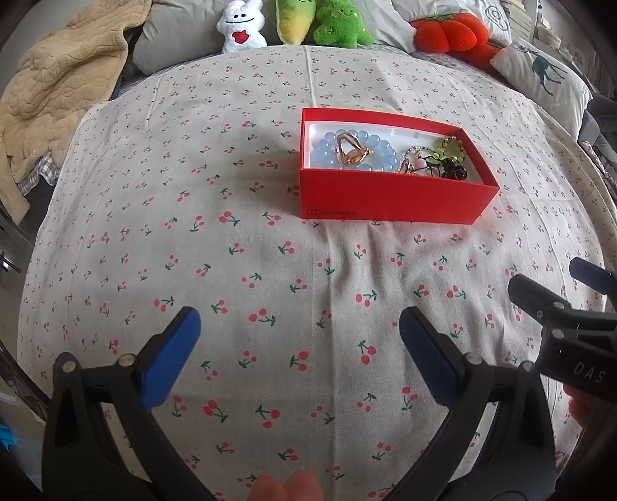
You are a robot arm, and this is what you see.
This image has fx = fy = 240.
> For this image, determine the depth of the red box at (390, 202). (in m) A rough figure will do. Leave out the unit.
0.18
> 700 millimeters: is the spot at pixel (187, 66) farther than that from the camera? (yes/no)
no
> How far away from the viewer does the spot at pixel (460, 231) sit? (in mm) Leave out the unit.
186
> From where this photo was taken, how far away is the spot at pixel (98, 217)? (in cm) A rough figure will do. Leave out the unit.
21
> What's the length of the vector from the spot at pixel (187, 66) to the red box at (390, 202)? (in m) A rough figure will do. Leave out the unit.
0.45
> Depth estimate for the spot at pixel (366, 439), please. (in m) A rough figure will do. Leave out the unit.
0.10
